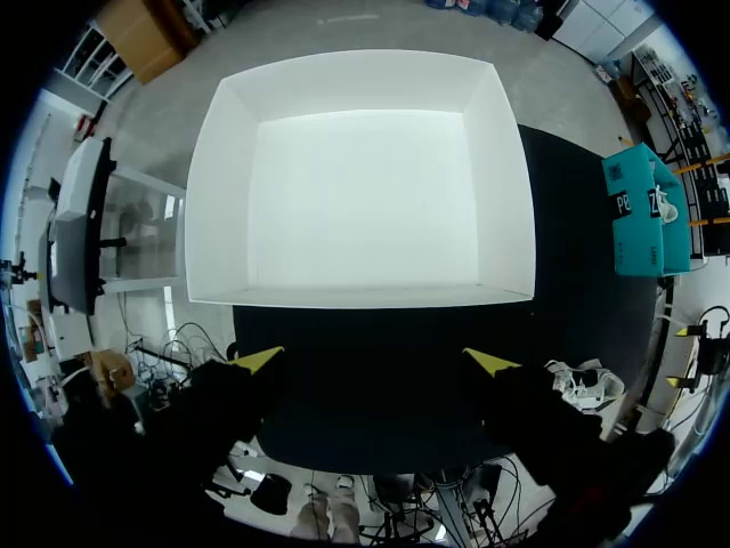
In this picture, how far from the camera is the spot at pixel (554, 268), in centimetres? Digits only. 34.9
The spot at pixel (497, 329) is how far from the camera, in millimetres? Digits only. 352
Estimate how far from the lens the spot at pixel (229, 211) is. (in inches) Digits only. 11.7
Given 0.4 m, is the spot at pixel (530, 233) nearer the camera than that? Yes.
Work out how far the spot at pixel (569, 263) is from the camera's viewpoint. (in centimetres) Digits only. 34.8
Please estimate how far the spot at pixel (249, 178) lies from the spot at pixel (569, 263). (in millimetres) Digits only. 604
